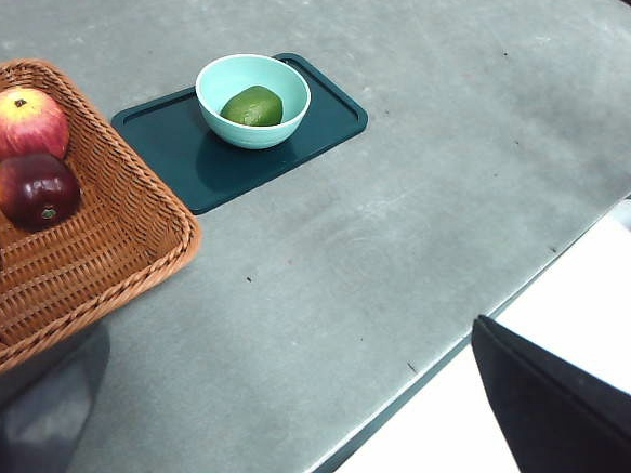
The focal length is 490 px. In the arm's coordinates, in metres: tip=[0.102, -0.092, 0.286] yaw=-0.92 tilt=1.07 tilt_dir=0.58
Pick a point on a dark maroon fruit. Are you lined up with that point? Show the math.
Dark maroon fruit: pixel (37, 191)
Where the gripper would land, going straight down: below the picture
Gap right in the picture ≈ -0.185 m
Gap up in the picture ≈ 0.219 m
Picture right, in the arm's axes = (cos(yaw), sin(yaw)) = (cos(-0.92), sin(-0.92)) = (0.606, -0.796)
Picture up, in the arm's axes = (-sin(yaw), cos(yaw)) = (0.796, 0.606)
Move = gap right * picture right + gap up * picture up = -0.185 * (0.606, -0.796) + 0.219 * (0.796, 0.606) = (0.062, 0.280) m
Goal = tip + move = (0.102, -0.092) + (0.062, 0.280) = (0.164, 0.188) m
Distance to move = sqrt(0.062^2 + 0.280^2) = 0.287 m
Lined up (within 0.02 m)? 0.287 >= 0.02, so no
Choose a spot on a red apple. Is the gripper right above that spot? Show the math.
Red apple: pixel (26, 120)
Where the gripper would land, going straight down: below the picture
Gap right in the picture ≈ -0.209 m
Gap up in the picture ≈ 0.282 m
Picture right, in the arm's axes = (cos(yaw), sin(yaw)) = (cos(-0.92), sin(-0.92)) = (0.606, -0.796)
Picture up, in the arm's axes = (-sin(yaw), cos(yaw)) = (0.796, 0.606)
Move = gap right * picture right + gap up * picture up = -0.209 * (0.606, -0.796) + 0.282 * (0.796, 0.606) = (0.098, 0.337) m
Goal = tip + move = (0.102, -0.092) + (0.098, 0.337) = (0.200, 0.245) m
Distance to move = sqrt(0.098^2 + 0.337^2) = 0.351 m
Lined up (within 0.02 m)? 0.351 >= 0.02, so no
